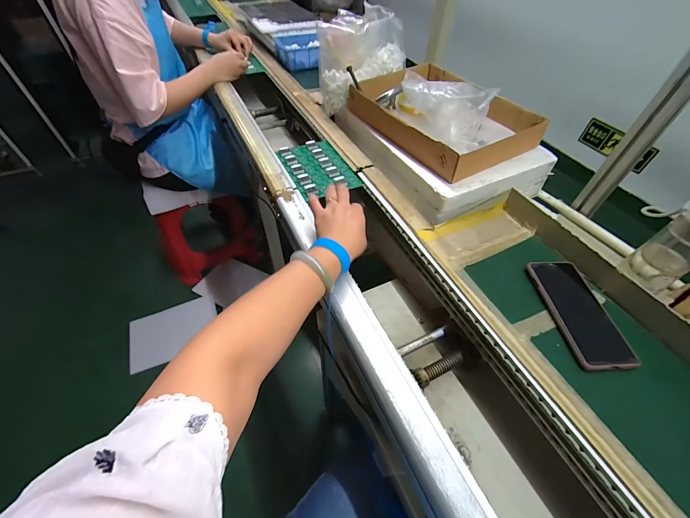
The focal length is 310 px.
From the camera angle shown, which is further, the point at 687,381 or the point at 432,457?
the point at 687,381

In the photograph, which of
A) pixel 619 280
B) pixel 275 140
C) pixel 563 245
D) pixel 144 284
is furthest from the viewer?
pixel 144 284

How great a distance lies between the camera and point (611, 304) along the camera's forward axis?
457 mm

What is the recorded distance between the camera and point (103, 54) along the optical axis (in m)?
0.695

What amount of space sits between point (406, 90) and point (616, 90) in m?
0.427

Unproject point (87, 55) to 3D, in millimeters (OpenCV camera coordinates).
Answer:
(-609, -481, 735)

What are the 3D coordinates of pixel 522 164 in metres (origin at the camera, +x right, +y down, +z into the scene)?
(0.347, -0.184, 0.606)

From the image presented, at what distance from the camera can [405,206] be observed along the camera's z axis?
0.571 meters

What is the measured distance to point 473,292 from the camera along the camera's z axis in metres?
0.454

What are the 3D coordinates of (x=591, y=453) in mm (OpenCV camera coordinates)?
(264, 208, 332)

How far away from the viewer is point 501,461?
0.419 m

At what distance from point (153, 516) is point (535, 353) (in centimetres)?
41.5

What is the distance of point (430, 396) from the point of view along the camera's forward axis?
0.475 m

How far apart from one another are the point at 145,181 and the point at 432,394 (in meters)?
1.129

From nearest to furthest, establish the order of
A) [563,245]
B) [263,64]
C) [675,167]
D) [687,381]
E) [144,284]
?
[687,381]
[563,245]
[263,64]
[675,167]
[144,284]

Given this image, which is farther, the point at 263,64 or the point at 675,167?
the point at 675,167

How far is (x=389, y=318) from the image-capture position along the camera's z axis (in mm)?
580

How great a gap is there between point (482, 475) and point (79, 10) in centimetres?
112.5

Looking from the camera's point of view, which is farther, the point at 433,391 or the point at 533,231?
the point at 533,231

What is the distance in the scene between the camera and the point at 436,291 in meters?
0.511

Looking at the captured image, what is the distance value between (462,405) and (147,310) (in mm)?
1645

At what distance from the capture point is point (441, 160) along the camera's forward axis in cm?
55.3

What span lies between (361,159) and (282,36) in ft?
2.155
